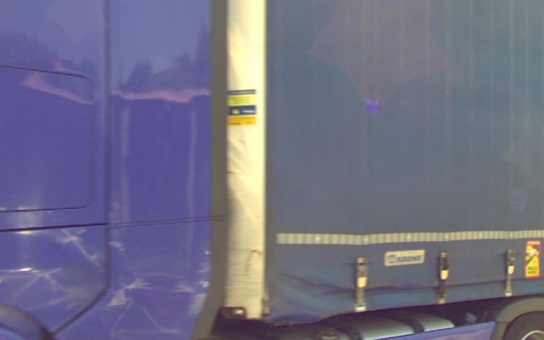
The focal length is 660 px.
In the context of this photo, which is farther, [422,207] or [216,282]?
[422,207]

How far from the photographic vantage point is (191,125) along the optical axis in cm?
305

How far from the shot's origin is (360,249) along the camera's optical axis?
3.48 m

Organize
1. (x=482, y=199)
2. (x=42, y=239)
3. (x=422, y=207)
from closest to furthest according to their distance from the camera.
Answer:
(x=42, y=239), (x=422, y=207), (x=482, y=199)

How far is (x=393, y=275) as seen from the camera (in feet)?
11.8

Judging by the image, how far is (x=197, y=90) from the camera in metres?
3.08

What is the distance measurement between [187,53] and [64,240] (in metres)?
0.94

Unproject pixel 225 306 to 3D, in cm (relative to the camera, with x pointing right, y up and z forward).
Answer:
(-33, -94, 474)

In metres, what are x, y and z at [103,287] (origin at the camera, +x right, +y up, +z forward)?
(-0.68, -0.46, 2.78)

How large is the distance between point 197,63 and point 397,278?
5.09 feet

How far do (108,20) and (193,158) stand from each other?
2.13 feet

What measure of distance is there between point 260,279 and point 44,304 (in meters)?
0.97

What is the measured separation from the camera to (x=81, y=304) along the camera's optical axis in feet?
9.08

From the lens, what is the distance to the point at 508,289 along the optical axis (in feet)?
13.7

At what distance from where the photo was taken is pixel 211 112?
312cm

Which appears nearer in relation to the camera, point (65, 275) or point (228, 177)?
point (65, 275)

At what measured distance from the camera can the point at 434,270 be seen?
12.3 feet

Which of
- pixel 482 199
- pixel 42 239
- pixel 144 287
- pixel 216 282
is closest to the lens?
pixel 42 239

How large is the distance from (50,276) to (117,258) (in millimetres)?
262

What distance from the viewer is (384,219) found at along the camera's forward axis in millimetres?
3576

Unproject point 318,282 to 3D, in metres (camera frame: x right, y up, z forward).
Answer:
(0.24, -0.55, 3.34)

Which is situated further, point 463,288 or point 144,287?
point 463,288

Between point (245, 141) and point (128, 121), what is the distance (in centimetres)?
57
